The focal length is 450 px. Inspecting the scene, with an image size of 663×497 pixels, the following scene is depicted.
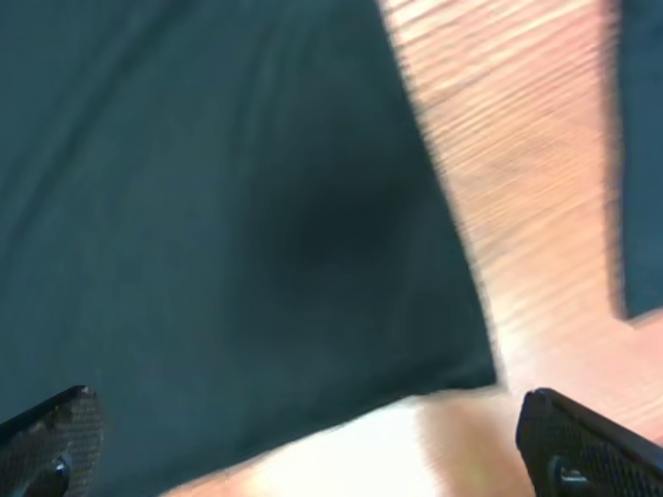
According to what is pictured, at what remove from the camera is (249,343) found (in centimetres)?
28.1

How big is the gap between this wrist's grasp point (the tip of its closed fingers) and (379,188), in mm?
179

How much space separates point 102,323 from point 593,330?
0.31 meters

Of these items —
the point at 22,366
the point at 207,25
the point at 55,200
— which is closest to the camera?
the point at 207,25

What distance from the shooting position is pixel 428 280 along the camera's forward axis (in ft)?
0.90

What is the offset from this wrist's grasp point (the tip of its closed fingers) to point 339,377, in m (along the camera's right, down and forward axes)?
(0.009, 0.049, 0.197)

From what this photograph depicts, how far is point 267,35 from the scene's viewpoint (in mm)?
230

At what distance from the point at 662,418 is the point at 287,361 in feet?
0.84

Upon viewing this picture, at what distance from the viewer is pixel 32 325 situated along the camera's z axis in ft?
0.89

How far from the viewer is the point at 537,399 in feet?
0.30

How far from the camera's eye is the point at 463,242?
0.27 metres

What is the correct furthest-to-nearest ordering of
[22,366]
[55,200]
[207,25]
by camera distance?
1. [22,366]
2. [55,200]
3. [207,25]

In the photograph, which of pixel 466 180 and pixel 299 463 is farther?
pixel 299 463

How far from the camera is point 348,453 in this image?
0.31 m

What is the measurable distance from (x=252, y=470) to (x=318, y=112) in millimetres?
244

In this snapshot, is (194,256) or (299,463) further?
(299,463)

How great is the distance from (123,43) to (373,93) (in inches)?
5.28

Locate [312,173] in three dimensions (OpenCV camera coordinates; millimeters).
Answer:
(-11, -42, 252)

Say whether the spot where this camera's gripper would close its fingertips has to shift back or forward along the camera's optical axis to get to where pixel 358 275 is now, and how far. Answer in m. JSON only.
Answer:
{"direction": "forward", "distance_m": 0.177}

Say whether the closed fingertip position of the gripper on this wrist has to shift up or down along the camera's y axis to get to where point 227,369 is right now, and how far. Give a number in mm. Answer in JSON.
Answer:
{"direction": "down", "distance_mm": 43}

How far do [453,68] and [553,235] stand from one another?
11.4 cm

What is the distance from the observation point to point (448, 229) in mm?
266

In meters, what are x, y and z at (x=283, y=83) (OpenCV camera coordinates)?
(-0.026, -0.088, 0.237)

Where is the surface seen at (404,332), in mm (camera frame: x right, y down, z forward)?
(45, 52, 284)

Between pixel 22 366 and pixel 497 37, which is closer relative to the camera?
pixel 497 37

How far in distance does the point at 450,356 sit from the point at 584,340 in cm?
8.5

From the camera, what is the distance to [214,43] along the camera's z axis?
23.0 cm
